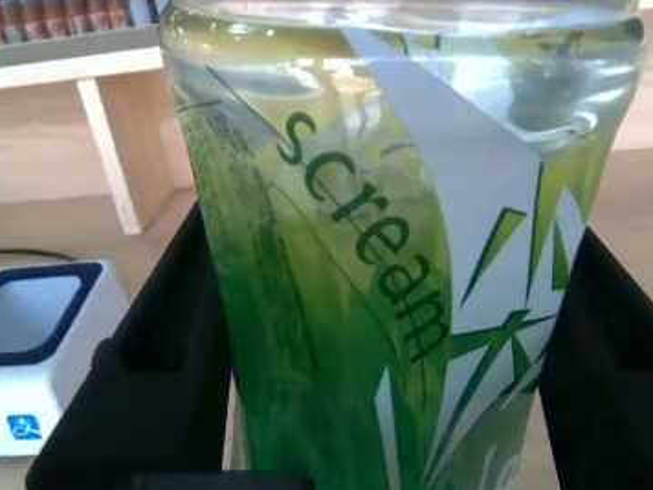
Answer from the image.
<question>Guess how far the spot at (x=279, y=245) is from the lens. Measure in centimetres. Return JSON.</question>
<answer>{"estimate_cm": 7.7}</answer>
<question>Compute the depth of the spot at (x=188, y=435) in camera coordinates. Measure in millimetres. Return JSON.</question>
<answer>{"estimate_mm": 75}</answer>
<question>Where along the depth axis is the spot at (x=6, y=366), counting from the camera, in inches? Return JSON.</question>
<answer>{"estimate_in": 13.8}</answer>
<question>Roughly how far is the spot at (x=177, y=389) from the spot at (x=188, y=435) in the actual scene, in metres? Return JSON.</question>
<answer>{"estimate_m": 0.007}</answer>
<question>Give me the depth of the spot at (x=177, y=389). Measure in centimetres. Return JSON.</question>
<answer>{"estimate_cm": 7.9}</answer>
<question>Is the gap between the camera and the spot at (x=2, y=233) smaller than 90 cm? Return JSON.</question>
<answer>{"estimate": true}</answer>
